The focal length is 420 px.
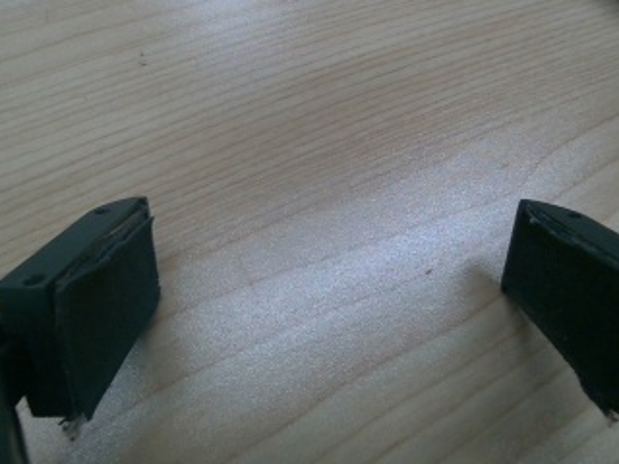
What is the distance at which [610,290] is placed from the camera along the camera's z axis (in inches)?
2.66

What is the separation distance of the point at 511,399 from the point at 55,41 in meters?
0.16

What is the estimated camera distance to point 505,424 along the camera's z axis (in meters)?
0.09

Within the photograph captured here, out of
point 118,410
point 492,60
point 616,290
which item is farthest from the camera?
point 492,60

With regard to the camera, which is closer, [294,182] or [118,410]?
[118,410]

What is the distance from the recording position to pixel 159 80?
0.12 meters

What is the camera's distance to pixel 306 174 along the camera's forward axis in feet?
0.37

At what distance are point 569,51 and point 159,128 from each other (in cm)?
13.1

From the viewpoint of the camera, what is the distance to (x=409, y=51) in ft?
0.44

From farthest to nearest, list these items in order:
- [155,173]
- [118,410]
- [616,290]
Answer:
1. [155,173]
2. [118,410]
3. [616,290]

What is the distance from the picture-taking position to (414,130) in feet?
0.40

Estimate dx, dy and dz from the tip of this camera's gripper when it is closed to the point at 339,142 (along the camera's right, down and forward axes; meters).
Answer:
(0.000, -0.027, 0.007)

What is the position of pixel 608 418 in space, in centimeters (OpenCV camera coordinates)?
(6.3, 4.0, 8.9)

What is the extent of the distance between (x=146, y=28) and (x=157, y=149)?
4.8cm

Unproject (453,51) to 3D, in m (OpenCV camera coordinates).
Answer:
(0.046, -0.058, 0.134)

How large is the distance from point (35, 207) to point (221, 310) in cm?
5.7

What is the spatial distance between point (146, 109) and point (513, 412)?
0.401 feet

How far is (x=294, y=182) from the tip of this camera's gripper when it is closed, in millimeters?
20

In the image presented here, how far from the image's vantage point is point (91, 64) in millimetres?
127

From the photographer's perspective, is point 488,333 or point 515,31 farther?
point 515,31

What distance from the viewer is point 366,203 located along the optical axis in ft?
0.36

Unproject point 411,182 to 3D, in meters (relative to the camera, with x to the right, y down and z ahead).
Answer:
(0.027, -0.013, 0.114)

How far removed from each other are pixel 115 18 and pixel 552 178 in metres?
0.14

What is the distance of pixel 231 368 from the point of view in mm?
93

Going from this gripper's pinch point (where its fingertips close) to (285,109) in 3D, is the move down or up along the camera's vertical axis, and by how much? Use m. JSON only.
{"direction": "up", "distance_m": 0.038}

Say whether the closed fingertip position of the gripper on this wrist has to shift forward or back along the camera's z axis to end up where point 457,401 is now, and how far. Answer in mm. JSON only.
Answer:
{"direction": "back", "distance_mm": 20}

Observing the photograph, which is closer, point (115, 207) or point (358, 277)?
point (115, 207)
